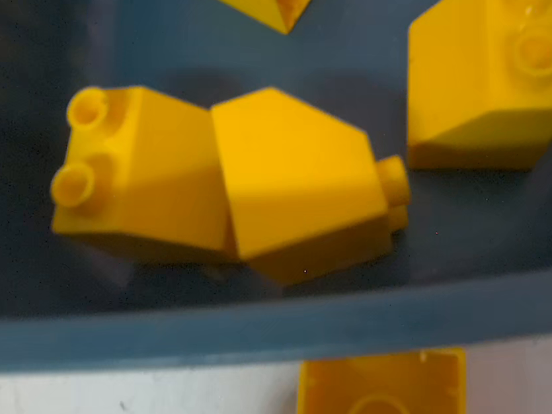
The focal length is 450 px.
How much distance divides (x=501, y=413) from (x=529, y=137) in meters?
0.06

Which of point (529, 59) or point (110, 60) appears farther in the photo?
point (110, 60)

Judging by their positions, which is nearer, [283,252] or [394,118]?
[283,252]

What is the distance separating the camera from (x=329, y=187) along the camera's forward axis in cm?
8.3

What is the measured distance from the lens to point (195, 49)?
14.2 centimetres

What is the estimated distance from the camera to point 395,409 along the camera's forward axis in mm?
78

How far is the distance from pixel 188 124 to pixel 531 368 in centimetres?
9.6

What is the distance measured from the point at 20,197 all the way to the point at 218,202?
4.8cm

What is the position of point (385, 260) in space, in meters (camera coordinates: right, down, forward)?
(0.027, 0.013, 0.107)

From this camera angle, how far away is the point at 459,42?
93mm

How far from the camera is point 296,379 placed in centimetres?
10.8

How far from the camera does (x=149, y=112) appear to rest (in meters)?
0.11

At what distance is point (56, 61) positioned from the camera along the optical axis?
5.44 inches

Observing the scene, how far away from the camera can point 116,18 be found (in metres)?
0.15

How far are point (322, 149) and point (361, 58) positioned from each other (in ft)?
0.17

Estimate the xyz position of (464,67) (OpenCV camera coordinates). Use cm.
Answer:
(4.0, -2.7, 9.0)

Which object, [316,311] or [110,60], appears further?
[110,60]
